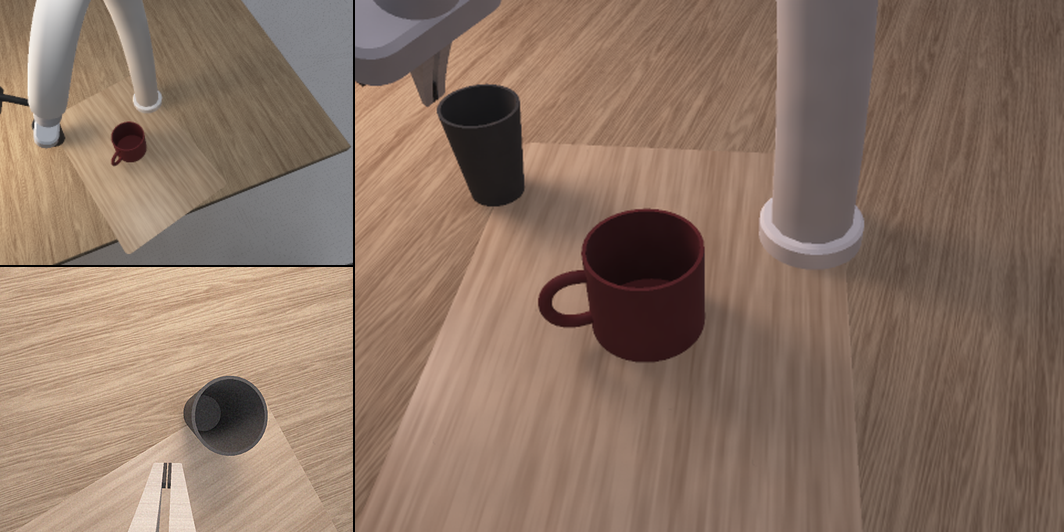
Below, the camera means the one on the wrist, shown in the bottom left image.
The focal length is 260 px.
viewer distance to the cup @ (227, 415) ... 29.8 centimetres
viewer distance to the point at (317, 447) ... 34.0 centimetres
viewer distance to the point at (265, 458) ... 32.7 centimetres
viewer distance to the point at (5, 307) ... 28.4 centimetres
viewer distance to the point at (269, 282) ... 33.6 centimetres
